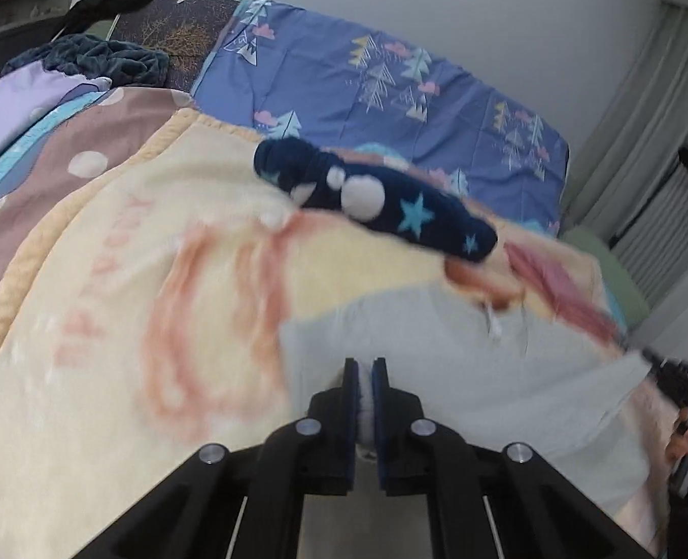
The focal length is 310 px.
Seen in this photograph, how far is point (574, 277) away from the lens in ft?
2.271

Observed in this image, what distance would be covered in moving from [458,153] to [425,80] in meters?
0.288

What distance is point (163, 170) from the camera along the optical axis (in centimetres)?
36.0

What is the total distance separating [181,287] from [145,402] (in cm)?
10.0

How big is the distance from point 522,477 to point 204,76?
3.330 ft

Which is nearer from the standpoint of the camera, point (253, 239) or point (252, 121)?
point (253, 239)

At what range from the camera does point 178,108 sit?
1.701 ft

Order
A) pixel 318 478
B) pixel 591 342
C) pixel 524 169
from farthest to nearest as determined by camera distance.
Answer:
1. pixel 524 169
2. pixel 591 342
3. pixel 318 478

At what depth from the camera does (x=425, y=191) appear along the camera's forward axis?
1.375ft

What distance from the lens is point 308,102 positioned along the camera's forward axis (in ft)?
2.786

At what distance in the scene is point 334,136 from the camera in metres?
0.894

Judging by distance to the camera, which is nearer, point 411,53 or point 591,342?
point 591,342

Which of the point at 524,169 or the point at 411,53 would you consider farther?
the point at 524,169

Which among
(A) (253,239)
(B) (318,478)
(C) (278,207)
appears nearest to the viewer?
(B) (318,478)

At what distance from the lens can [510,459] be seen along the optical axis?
0.060 meters

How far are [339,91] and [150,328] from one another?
919 millimetres

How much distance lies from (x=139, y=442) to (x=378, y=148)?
0.791 m

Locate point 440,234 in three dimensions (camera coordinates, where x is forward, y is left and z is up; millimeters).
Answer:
(424, -134, 64)

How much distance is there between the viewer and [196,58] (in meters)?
0.710

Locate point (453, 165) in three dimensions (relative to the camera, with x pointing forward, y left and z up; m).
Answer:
(1.001, -0.378, 0.404)

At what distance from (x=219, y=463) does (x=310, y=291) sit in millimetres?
210

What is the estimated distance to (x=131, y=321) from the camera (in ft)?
0.624

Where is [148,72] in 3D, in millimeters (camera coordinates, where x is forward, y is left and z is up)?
(616, 567, 589)
